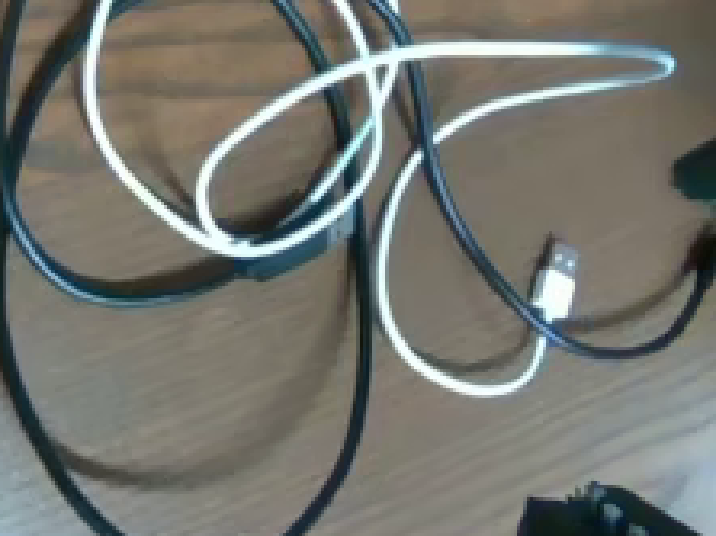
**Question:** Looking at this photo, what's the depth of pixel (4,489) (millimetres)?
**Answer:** 287 millimetres

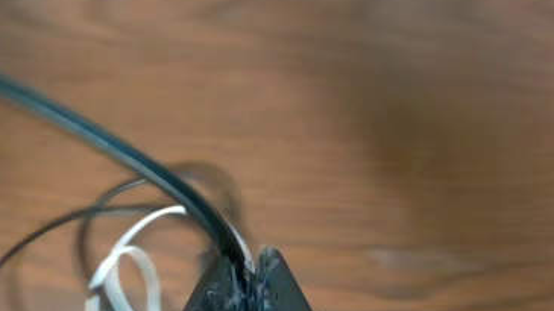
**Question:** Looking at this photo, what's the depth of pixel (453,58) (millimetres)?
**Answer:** 435 millimetres

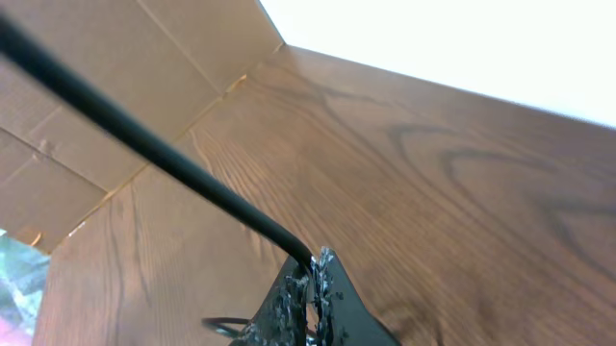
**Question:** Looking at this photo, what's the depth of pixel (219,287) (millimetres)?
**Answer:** 418 millimetres

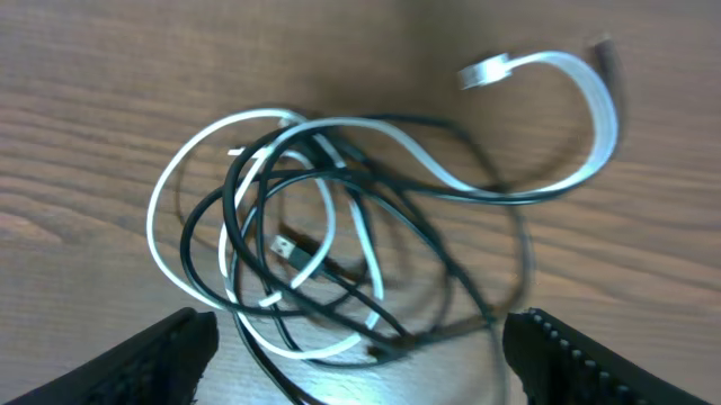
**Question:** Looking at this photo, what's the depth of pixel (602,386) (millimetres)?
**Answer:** 61 millimetres

